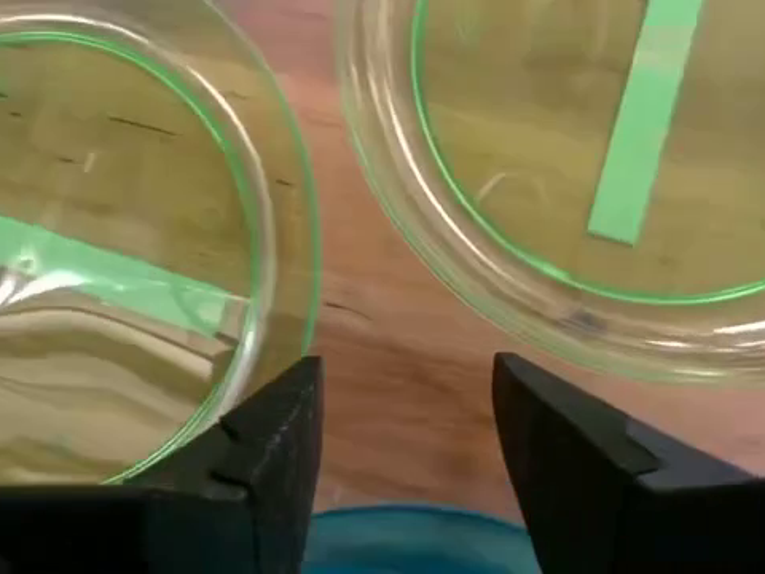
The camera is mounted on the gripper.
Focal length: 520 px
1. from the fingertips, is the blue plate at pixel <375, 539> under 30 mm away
no
